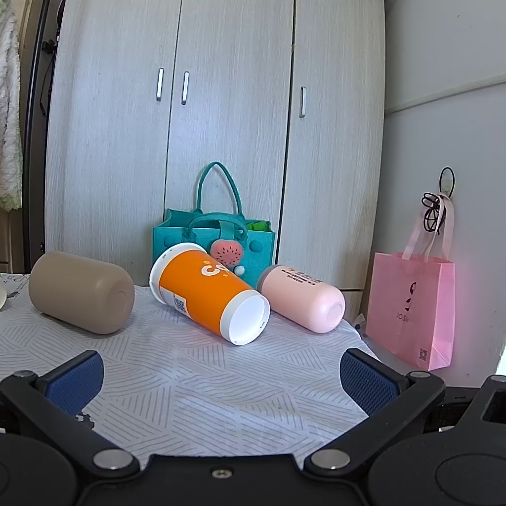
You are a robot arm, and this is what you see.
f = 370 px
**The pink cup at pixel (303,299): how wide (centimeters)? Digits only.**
5.9

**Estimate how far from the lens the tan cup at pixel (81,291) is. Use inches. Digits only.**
14.1

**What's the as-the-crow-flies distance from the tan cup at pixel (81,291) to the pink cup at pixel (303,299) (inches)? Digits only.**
9.9

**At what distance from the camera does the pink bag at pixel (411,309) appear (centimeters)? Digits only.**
85.6

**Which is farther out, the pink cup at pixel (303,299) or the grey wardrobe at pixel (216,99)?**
grey wardrobe

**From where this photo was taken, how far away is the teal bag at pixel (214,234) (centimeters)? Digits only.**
88.0

